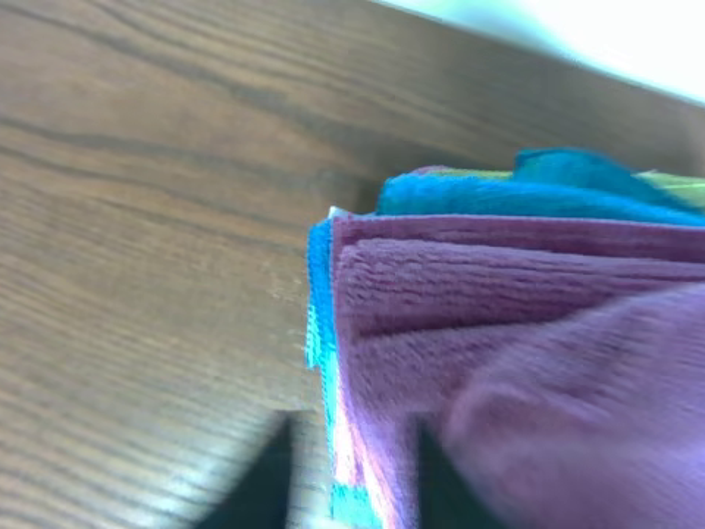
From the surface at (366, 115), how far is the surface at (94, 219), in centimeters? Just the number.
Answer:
16.1
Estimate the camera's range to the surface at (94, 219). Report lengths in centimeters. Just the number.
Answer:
26.1
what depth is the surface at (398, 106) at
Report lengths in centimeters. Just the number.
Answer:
27.2
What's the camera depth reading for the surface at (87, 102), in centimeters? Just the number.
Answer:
27.1
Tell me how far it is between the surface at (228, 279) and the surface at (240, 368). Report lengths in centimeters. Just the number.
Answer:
4.7
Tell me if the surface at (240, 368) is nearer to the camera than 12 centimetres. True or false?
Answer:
False.
